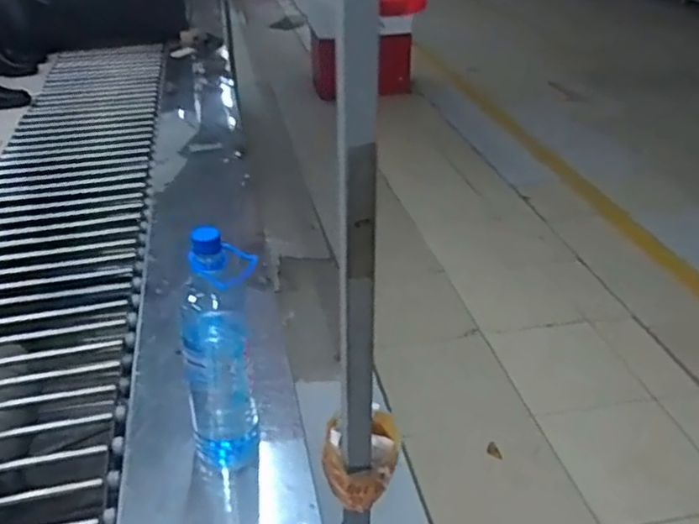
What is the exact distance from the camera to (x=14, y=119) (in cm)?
203.3

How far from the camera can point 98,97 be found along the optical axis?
7.259 feet

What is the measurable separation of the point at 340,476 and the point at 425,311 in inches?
57.96

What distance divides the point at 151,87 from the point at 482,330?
140.4cm

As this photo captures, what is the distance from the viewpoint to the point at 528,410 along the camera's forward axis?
193.5 cm

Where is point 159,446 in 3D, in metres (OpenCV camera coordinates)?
(-0.246, 0.238, 0.861)

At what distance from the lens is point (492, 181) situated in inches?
111.00

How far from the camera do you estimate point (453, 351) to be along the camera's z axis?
2.097m

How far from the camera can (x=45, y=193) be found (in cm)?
167.9

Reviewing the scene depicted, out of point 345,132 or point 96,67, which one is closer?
point 345,132

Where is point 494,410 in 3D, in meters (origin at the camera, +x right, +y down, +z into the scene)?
(0.412, 0.421, 1.894)

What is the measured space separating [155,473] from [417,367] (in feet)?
4.073

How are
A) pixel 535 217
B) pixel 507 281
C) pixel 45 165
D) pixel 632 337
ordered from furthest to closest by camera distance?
pixel 535 217 → pixel 507 281 → pixel 632 337 → pixel 45 165

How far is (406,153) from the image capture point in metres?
2.932

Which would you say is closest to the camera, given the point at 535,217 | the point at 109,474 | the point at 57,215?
the point at 109,474

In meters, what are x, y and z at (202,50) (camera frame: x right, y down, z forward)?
(-0.547, -0.784, 2.474)

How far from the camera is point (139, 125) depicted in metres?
2.019

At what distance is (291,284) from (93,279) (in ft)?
4.127

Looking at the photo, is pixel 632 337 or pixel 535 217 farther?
pixel 535 217

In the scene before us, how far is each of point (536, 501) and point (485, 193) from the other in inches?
56.01

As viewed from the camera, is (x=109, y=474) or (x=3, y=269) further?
(x=3, y=269)

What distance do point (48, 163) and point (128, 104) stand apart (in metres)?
0.500

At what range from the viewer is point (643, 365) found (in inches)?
78.88
